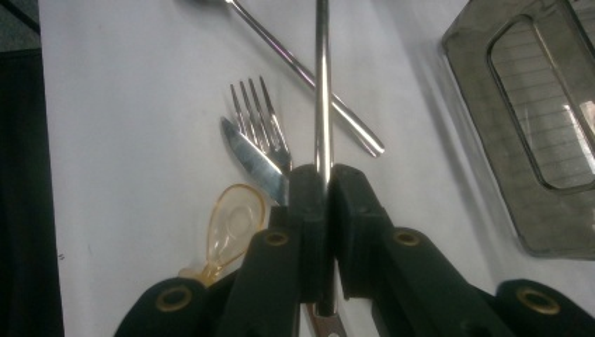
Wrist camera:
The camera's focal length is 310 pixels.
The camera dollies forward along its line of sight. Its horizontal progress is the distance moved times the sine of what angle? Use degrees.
15 deg

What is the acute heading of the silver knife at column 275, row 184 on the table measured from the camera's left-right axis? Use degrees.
45 deg

